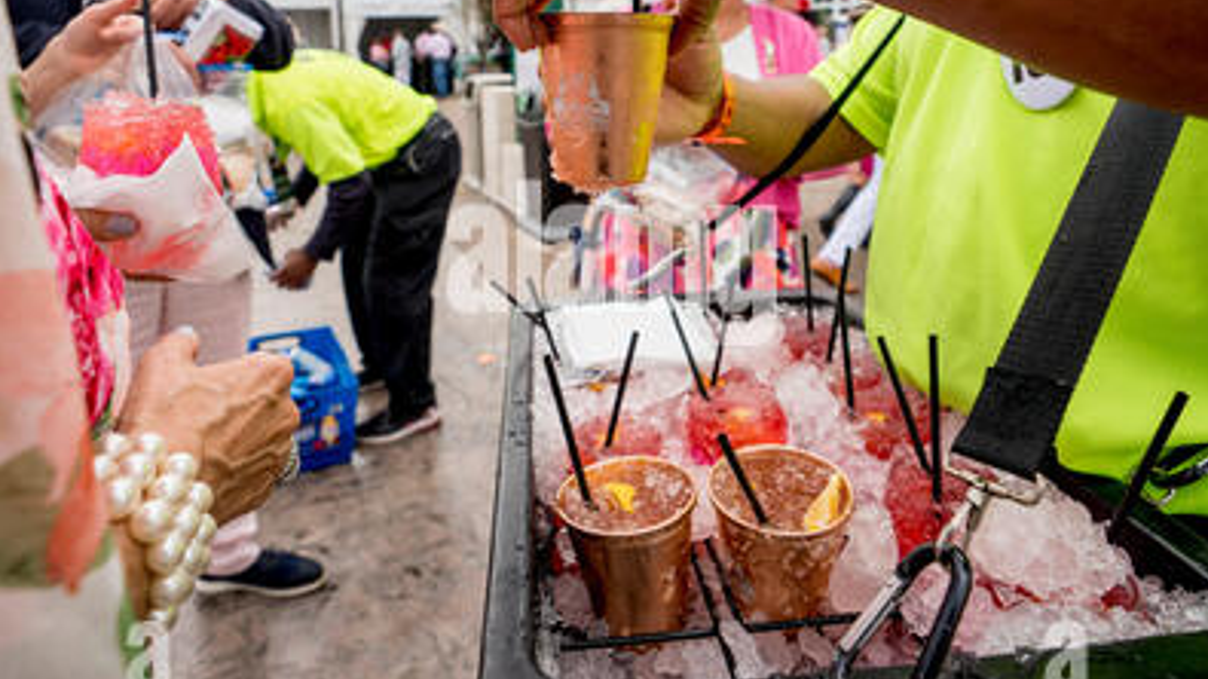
Question: In this image, is the pearl bracelet narrower than 6 cm?
Answer: Yes.

Question: Measure how far the black drinking straw at <937, 414> and the pearl bracelet at <160, 515> are from each other. Use centimetres. Roughly is fine.
Answer: ~39 cm

